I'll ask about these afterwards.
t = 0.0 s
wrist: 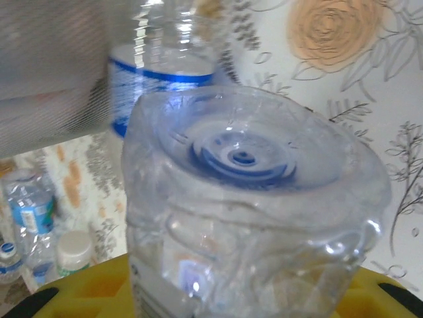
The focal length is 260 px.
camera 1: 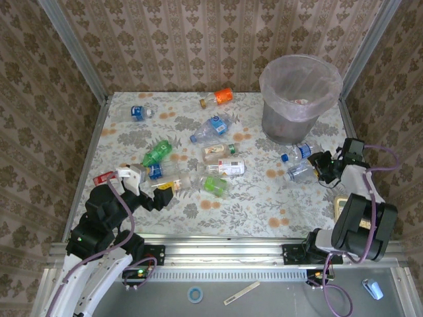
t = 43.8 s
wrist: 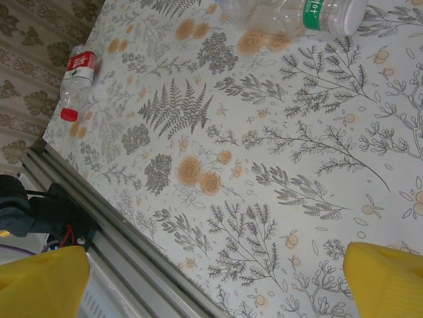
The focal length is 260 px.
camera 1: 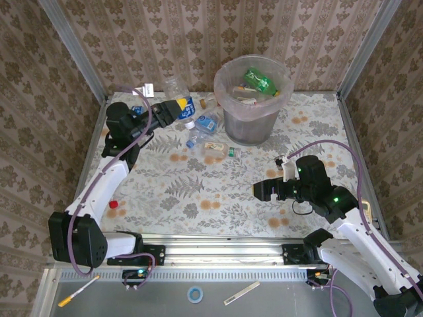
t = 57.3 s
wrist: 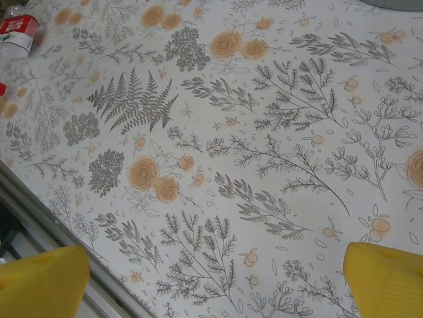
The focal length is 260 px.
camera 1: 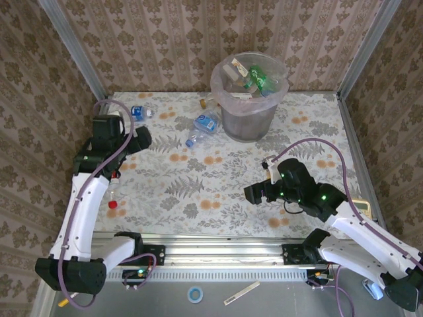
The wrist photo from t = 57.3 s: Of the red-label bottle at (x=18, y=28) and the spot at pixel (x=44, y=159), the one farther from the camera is the red-label bottle at (x=18, y=28).
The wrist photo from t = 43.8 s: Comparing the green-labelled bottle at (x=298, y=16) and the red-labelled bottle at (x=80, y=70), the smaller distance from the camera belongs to the green-labelled bottle.
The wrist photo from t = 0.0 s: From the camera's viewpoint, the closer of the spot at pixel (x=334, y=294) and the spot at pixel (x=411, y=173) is the spot at pixel (x=334, y=294).
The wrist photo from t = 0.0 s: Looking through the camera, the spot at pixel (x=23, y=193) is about 37 cm away.
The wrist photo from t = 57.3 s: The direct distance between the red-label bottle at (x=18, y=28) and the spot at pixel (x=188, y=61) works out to 35 cm.
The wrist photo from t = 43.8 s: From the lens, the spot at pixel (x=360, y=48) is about 27 cm away.
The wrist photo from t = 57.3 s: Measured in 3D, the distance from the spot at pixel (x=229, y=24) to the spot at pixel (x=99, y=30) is 24 cm.
